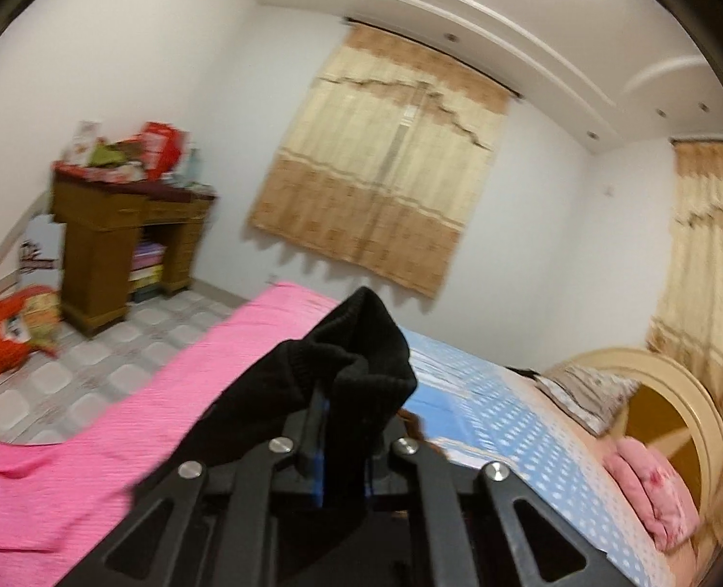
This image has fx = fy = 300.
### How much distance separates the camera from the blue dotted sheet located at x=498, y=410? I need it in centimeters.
Around 82.5cm.

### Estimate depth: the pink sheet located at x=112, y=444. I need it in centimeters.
Around 21.0cm.

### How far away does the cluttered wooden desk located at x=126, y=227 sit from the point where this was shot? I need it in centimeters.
Around 100.2cm.

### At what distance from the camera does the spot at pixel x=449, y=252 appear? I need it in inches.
Around 79.4in.

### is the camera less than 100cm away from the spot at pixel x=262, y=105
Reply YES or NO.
NO.

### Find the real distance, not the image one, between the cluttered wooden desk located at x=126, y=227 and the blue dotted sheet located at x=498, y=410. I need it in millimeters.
Around 1639mm.

